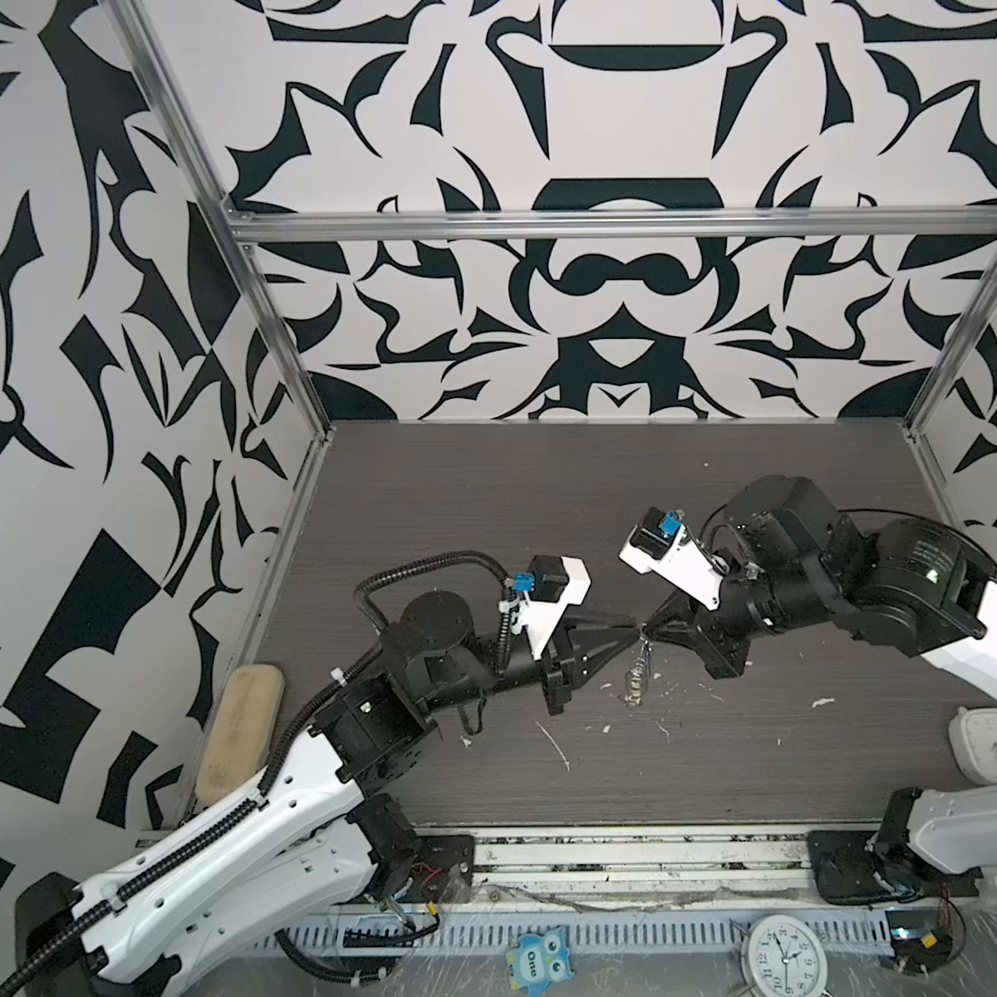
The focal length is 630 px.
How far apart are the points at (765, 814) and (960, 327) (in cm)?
86.1
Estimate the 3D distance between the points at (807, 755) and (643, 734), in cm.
21.8
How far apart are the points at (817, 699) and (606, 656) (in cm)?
43.0
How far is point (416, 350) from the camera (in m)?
1.148
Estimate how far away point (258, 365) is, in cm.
107.8
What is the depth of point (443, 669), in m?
0.505
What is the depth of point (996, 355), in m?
1.043
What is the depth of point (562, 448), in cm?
123.5
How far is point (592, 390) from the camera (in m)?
1.218
